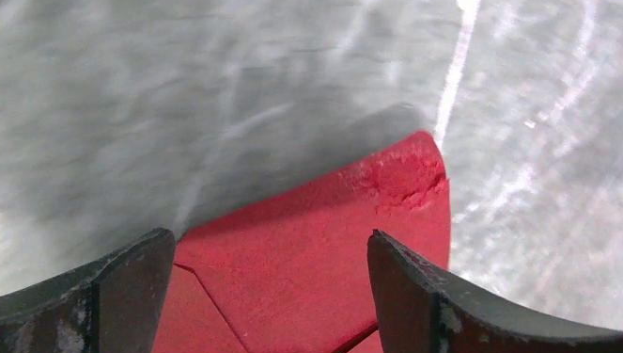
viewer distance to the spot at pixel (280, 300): 186 mm
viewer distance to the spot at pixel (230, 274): 167 mm
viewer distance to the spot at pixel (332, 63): 158 mm
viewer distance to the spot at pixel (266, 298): 182 mm
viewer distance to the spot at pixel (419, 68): 181 mm
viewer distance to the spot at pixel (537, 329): 64 mm
